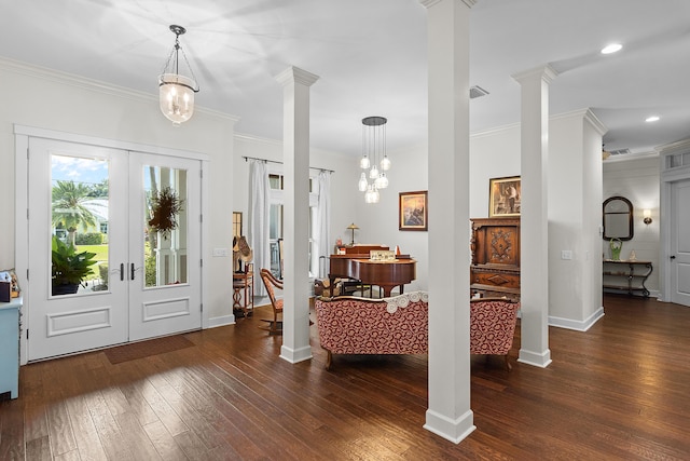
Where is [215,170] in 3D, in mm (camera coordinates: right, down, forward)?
(-1941, -902, 5277)

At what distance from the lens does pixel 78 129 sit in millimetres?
4102

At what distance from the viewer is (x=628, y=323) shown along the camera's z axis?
5.46 meters

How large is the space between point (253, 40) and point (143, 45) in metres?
1.08

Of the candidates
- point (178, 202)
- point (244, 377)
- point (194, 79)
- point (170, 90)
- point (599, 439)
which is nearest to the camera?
point (599, 439)

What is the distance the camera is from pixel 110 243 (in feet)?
14.2

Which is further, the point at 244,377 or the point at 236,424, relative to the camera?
the point at 244,377

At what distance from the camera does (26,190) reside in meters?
3.79

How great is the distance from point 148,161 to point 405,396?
4194mm

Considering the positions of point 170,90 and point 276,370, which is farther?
point 276,370

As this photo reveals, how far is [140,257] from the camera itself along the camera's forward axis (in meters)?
4.57

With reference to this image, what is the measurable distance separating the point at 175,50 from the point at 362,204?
5.47 m

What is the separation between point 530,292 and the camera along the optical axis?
3795mm

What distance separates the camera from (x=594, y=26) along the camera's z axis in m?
3.03

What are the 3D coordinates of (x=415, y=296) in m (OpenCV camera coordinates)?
(0.69, 0.64, 3.46)

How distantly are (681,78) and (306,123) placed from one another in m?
4.32

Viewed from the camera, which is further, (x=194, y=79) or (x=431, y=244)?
(x=194, y=79)

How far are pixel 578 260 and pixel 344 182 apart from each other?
16.0ft

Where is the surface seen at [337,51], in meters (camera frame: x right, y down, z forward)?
(-0.07, -1.76, 3.47)

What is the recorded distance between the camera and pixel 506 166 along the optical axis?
6031mm

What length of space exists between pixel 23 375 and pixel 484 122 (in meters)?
6.72

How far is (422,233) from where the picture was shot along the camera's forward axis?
7285mm

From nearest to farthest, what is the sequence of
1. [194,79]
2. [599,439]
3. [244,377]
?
[599,439] → [244,377] → [194,79]
